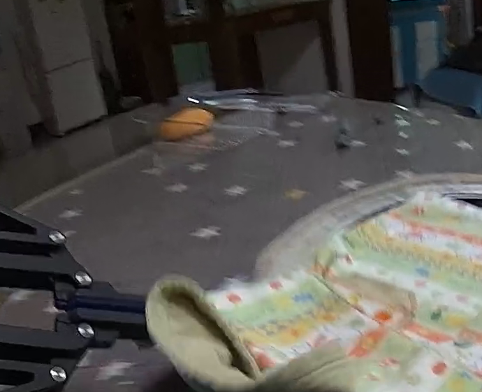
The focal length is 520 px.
distance from the star-print table @ (176,188) to point (404,391)? Roughly is fine.
Roughly 45 cm

What's the depth to the star-print table @ (176,188)? Roughly is fine.
Roughly 66 cm

What is the depth value of point (479,67)? Roughly is fine.
Roughly 154 cm

Estimate the camera's range to point (17,31). Roughly is fine.
Roughly 456 cm

Which is farther from the spot the photo was taken from, point (310,333) or point (404,391)?
Point (310,333)

Please report the distance between the lens and point (231,197). Roughly is fine.
Roughly 59 cm

farther from camera: point (238,16) than point (454,315)?
Yes

